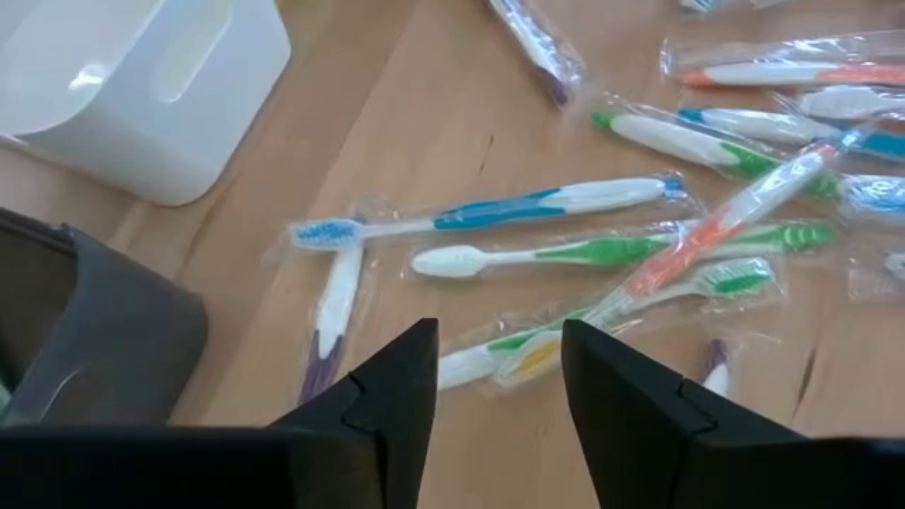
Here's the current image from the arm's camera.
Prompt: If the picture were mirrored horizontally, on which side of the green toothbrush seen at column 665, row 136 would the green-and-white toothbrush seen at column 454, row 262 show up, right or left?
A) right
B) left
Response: A

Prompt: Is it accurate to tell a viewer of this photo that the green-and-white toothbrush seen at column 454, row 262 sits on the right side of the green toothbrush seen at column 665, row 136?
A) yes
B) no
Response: B

